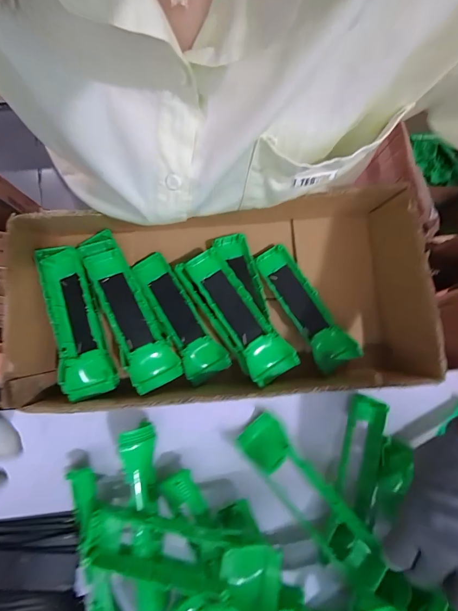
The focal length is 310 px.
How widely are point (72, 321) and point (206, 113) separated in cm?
26.3

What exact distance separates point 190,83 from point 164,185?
72mm

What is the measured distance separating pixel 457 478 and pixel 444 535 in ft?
0.13

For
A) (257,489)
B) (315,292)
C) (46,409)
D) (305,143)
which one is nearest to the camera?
(305,143)

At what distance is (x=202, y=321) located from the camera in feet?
1.23

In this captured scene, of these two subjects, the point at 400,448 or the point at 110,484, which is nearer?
the point at 110,484

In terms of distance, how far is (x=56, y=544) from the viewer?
0.964 feet

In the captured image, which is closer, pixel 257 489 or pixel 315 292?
pixel 257 489

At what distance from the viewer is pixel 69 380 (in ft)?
1.06

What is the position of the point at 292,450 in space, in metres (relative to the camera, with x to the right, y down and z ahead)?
(0.063, 0.146, 0.322)

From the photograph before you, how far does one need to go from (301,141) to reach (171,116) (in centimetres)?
9.0

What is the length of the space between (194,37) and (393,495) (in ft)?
1.32

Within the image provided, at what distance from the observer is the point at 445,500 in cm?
22.2

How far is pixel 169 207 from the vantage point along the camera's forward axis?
9.95 inches

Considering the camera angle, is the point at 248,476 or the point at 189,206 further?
the point at 248,476

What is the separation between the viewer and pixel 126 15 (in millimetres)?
138

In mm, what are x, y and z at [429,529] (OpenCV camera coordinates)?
(138, 155, 227)

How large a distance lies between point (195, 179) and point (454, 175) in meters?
1.05

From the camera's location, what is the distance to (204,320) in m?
0.37

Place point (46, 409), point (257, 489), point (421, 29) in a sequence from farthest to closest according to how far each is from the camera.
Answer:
point (257, 489), point (46, 409), point (421, 29)

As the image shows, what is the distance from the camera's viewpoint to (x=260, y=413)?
350 millimetres

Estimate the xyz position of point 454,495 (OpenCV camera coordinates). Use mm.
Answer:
(151, 128, 221)

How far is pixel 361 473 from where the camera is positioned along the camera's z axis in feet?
1.11
